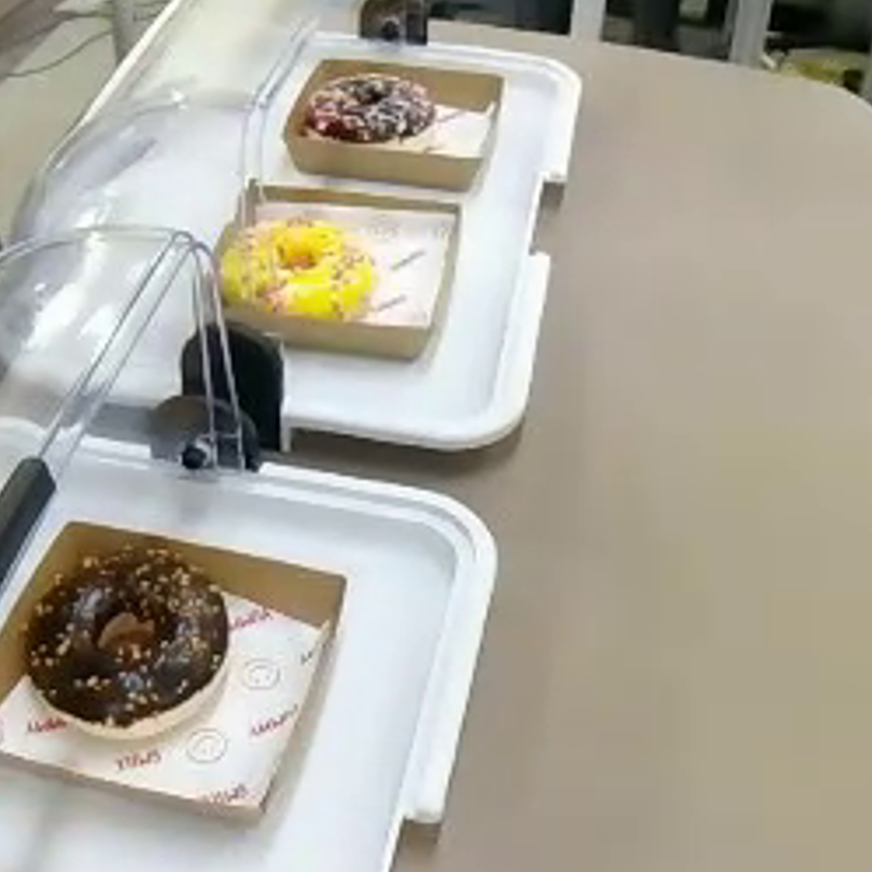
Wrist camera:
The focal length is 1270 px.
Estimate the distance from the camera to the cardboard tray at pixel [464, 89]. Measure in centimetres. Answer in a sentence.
The depth is 91.6 cm.
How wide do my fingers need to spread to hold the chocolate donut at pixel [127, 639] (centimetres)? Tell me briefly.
Roughly 8.8 cm.
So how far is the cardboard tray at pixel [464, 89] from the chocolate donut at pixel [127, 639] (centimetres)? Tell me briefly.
55.5 cm
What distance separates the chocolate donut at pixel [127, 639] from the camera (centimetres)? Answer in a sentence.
The camera is 55.3 cm from the chocolate donut at pixel [127, 639].
